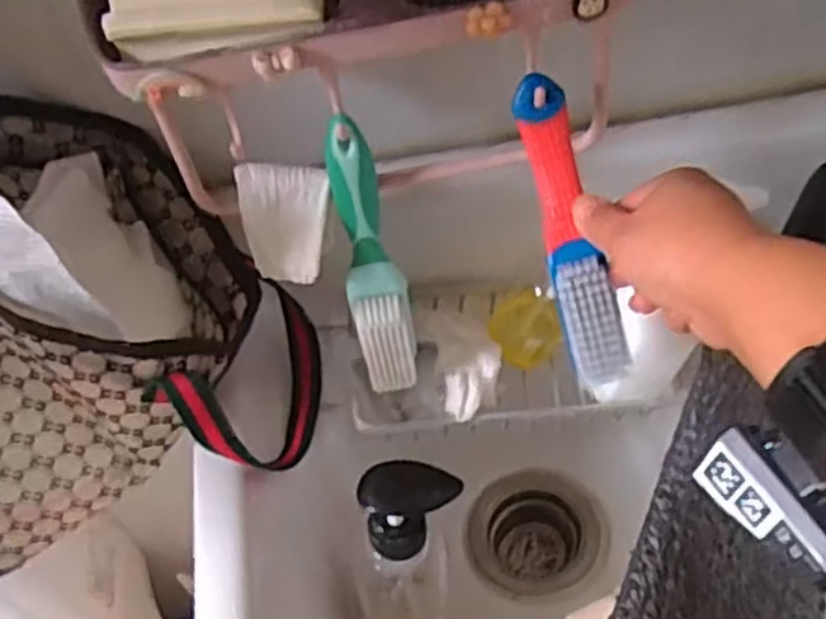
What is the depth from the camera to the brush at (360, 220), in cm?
48.2
